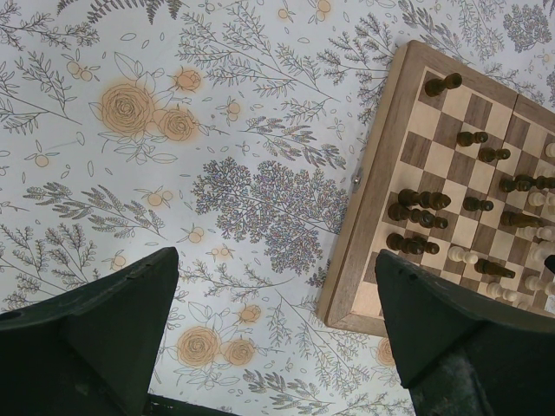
**Question:** what's the forward distance to the board at 414,153 from the fingertips along the gripper's pointing direction
A. 98 mm
B. 178 mm
**Answer:** B.

**Question:** Where does the pale pawn at 457,253 sit, left or right, with respect to the gripper?
A. right
B. left
**Answer:** A.

**Question:** Please estimate how far the pale pawn at 457,253 lies ahead of the gripper tips along its pointing axis.
A. 231 mm
B. 59 mm
C. 117 mm
D. 30 mm
**Answer:** C.

**Question:** The floral cloth at 199,127 — how far ahead of the fingertips along the approach axis?
A. 353 mm
B. 165 mm
C. 758 mm
D. 1627 mm
**Answer:** B.

